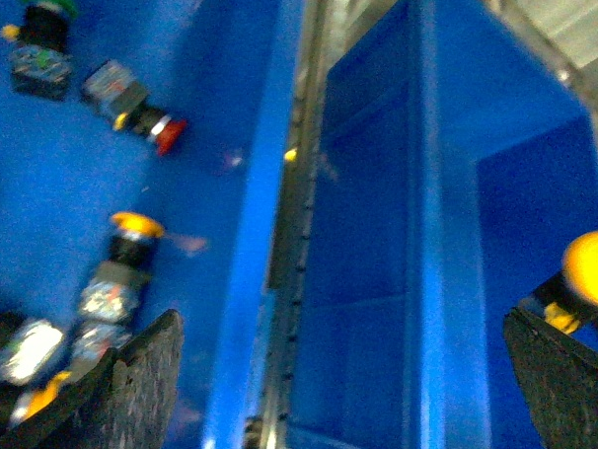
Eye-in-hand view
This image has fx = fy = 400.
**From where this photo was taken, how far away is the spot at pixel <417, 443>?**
21.8 centimetres

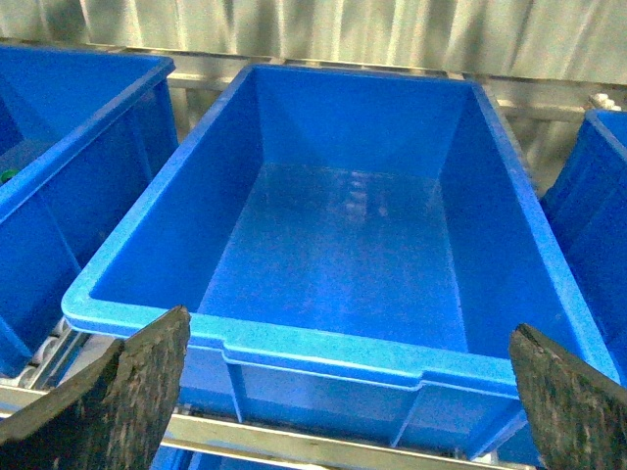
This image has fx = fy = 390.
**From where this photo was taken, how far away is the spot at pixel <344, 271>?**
52.2 centimetres

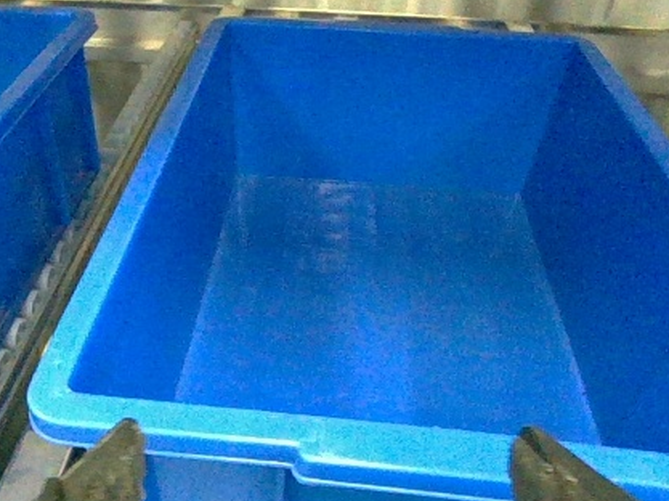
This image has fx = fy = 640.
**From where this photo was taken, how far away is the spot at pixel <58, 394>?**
25.7 centimetres

